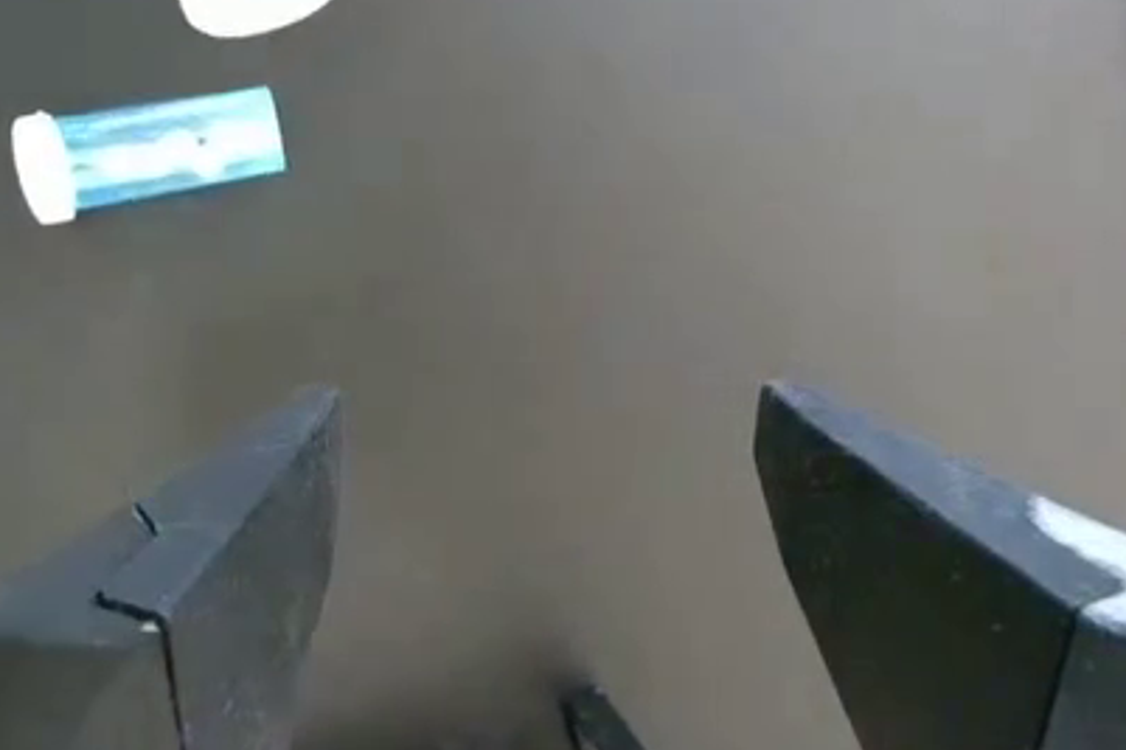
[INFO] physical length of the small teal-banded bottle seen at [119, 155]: 6.4 cm.
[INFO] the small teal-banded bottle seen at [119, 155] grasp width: 2.3 cm.
